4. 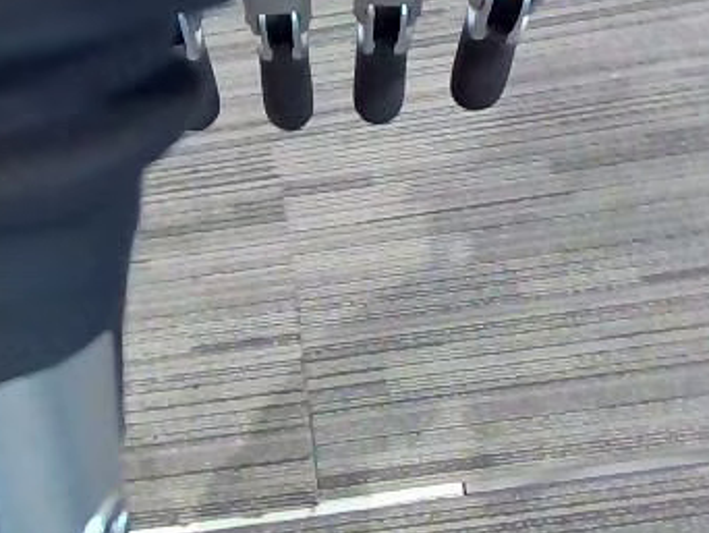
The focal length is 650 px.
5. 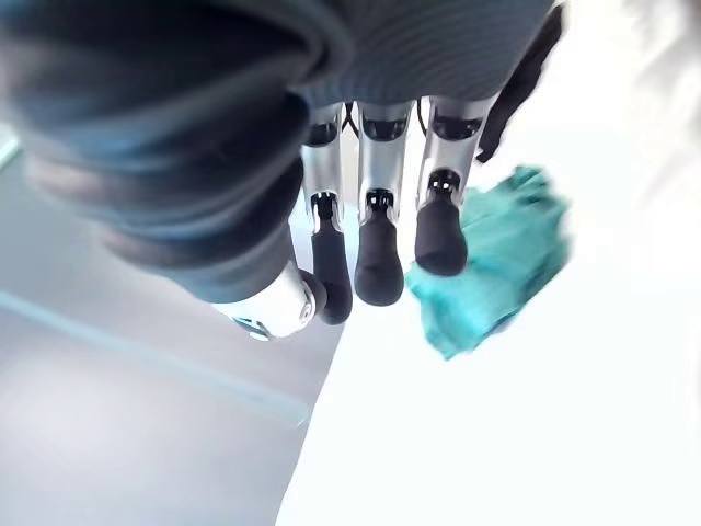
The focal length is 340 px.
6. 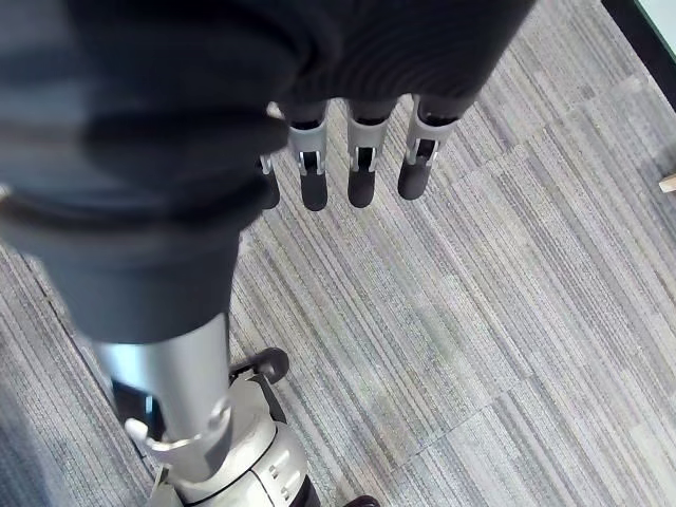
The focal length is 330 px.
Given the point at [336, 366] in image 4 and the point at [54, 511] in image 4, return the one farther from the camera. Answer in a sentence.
I'd go with the point at [336, 366] in image 4.
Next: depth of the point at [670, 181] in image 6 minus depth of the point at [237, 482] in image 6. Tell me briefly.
by 295 millimetres
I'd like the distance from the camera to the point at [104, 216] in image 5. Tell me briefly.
Approximately 82 millimetres.
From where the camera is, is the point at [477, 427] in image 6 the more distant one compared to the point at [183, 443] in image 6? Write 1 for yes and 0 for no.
1
